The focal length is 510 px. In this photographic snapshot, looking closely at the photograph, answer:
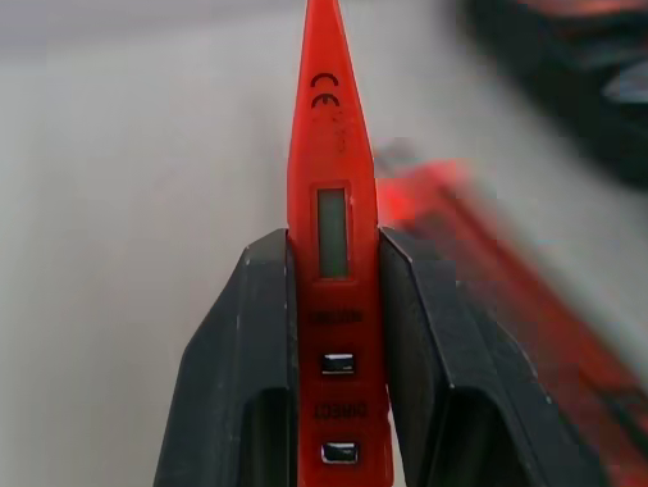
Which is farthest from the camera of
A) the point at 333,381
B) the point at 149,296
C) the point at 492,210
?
the point at 492,210

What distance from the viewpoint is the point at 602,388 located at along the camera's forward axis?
0.122 metres

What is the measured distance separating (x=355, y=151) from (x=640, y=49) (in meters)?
0.154

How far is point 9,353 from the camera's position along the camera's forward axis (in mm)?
113

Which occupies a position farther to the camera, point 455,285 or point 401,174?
point 401,174

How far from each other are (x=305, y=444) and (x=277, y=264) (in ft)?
0.102

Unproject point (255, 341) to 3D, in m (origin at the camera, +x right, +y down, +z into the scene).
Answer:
(-0.009, 0.013, 0.065)

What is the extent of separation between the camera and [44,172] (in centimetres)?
14.4

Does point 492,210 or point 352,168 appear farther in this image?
point 492,210

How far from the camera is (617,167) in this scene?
6.96 inches

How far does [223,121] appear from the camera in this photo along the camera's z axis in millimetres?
167

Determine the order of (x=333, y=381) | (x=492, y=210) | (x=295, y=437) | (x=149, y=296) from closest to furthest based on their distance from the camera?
1. (x=295, y=437)
2. (x=333, y=381)
3. (x=149, y=296)
4. (x=492, y=210)

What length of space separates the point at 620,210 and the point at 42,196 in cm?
17.8

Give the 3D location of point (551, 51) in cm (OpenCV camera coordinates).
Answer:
(8.4, -7.1, 18.8)

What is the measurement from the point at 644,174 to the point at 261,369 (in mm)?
166

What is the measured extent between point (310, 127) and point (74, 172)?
0.091m

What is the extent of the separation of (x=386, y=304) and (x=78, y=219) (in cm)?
9.5

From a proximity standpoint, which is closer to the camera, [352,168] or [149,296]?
[352,168]

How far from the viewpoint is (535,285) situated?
0.137 m

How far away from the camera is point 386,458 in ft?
0.271

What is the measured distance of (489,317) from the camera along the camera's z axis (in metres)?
0.070

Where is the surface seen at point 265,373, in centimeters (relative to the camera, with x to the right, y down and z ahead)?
(-0.7, 1.6, 6.1)

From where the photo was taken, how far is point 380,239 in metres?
0.090
